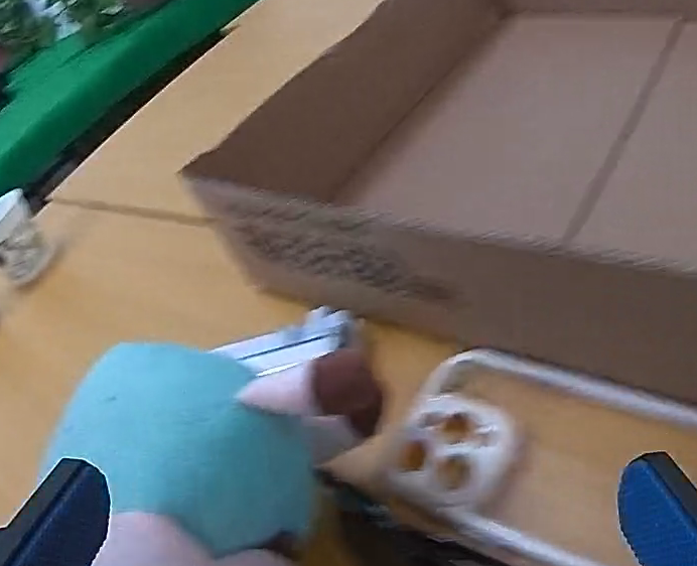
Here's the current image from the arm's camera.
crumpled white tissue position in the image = not in this picture
measured depth of point [109, 274] (millimeters) = 459
open cardboard box pixel = [663, 103]
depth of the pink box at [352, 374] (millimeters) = no pink box in this image
